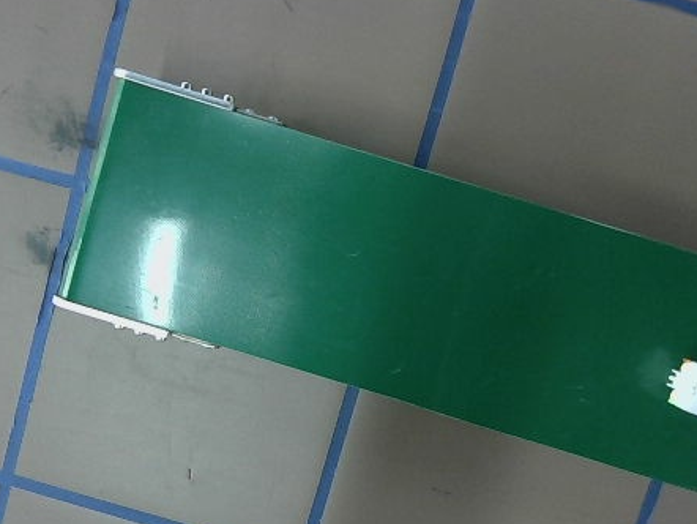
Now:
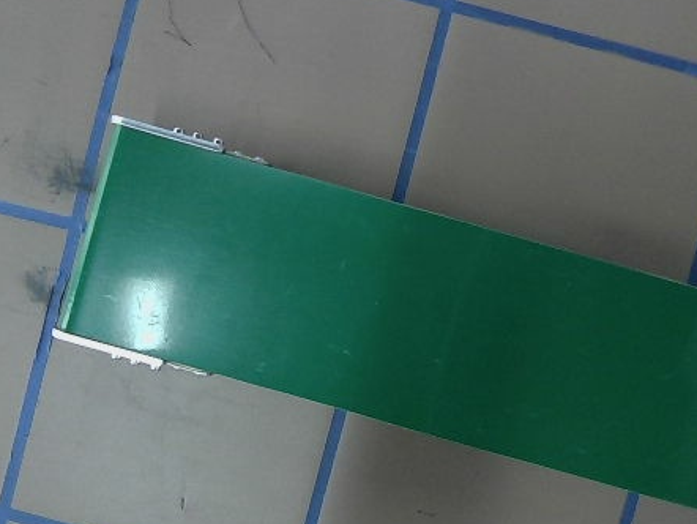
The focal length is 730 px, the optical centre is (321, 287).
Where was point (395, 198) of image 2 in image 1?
[416, 161]
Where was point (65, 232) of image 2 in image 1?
[67, 191]
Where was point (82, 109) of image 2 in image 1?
[85, 59]
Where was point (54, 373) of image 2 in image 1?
[57, 338]
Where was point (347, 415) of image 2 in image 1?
[359, 390]
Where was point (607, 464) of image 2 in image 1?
[634, 452]
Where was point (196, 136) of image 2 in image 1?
[205, 92]
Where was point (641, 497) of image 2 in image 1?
[663, 485]
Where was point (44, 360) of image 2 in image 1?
[47, 324]
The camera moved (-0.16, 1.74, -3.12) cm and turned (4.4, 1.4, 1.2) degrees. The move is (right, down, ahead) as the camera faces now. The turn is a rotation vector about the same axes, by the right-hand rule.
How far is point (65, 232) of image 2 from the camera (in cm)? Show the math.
In image 1: (67, 191)
Lens distortion: small
With the camera's turn undone = (67, 191) rotated by (-4.4, -1.4, -1.2) degrees = (47, 252)
Disparity in y = 252 - 232 = 20 px
Pixels from centre = 252 - 287 = -35 px
Depth = (focal length * move down - pixels from centre * move ahead) / disparity = (730 * 1.74 - (-35) * (-3.12)) / 20 = (1270.2 - 109.2) / 20 = 1161 / 20 = 58.0 cm
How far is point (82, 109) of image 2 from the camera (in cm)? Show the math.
In image 1: (85, 59)
Lens distortion: small
With the camera's turn undone = (85, 59) rotated by (-4.4, -1.4, -1.2) degrees = (66, 123)
Disparity in x = 66 - 82 = -16 px
Pixels from centre = 66 - 321 = -255 px
Depth = (focal length * move right - pixels from centre * move ahead) / disparity = (730 * (-0.16) - (-255) * (-3.12)) / (-16) = (-116.8 - 795.6) / (-16) = -912.4 / (-16) = 57.0 cm
